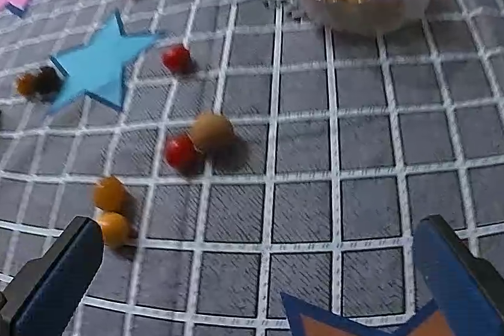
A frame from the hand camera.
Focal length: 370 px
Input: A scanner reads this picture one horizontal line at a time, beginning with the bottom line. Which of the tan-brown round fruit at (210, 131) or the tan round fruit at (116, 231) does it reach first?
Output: the tan round fruit
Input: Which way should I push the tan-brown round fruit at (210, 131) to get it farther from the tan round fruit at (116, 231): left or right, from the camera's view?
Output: right
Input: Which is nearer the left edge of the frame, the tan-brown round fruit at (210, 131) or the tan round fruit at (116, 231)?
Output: the tan round fruit
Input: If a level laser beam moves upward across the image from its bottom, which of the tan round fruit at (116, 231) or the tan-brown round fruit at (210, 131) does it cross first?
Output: the tan round fruit
